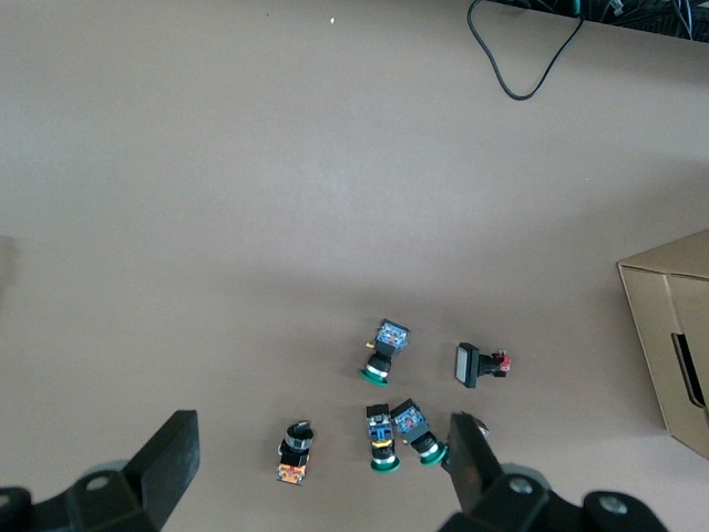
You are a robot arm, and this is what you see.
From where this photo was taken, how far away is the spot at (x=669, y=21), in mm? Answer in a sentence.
The spot at (x=669, y=21) is at a depth of 540 mm.
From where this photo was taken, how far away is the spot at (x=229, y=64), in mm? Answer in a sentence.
The spot at (x=229, y=64) is at a depth of 528 mm.
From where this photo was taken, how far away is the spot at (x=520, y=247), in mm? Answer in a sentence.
The spot at (x=520, y=247) is at a depth of 548 mm.
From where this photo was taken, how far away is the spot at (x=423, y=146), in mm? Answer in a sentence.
The spot at (x=423, y=146) is at a depth of 537 mm.
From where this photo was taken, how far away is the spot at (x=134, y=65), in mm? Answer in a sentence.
The spot at (x=134, y=65) is at a depth of 528 mm.
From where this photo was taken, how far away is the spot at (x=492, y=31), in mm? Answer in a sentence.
The spot at (x=492, y=31) is at a depth of 523 mm.
